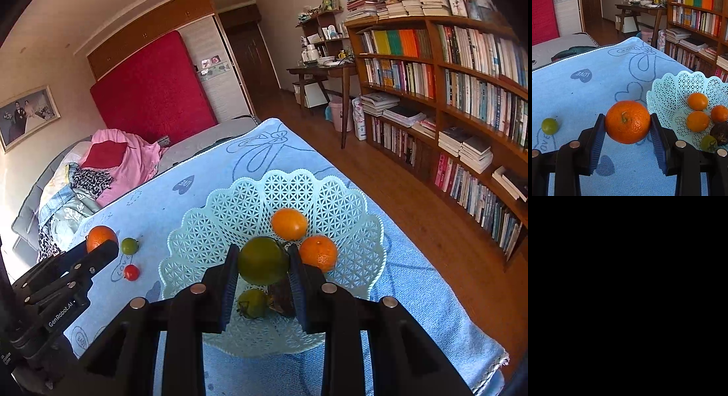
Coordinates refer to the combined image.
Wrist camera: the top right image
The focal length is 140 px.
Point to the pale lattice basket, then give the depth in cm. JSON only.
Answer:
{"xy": [666, 95], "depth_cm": 28.0}

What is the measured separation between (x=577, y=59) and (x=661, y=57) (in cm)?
30.3

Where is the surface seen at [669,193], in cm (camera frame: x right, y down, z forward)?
(5.7, 14.3, 16.8)

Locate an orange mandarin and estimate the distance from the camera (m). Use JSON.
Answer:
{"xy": [627, 122], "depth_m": 0.108}

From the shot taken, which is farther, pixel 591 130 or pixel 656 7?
pixel 656 7

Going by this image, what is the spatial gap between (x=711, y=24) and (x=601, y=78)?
1.39 m

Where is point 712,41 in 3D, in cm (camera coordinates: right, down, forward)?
(98.3, -63.3, 136.9)

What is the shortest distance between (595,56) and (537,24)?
107.10 inches

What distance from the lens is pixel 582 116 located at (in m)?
0.28

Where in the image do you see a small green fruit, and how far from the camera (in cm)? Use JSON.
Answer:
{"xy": [550, 126], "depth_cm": 23.3}

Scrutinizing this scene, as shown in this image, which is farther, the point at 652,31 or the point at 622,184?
the point at 652,31

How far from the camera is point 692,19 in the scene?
4.352ft

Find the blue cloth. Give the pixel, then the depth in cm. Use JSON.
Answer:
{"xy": [583, 104], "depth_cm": 31.1}

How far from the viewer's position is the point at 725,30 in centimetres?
100.7

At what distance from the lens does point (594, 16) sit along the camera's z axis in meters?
4.66

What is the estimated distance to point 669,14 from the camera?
5.071ft

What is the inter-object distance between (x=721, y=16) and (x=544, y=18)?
2.99 meters

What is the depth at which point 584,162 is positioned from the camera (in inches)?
2.82

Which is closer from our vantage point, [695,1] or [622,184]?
[622,184]

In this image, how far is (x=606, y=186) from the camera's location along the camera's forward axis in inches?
7.17

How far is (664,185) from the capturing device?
0.585ft
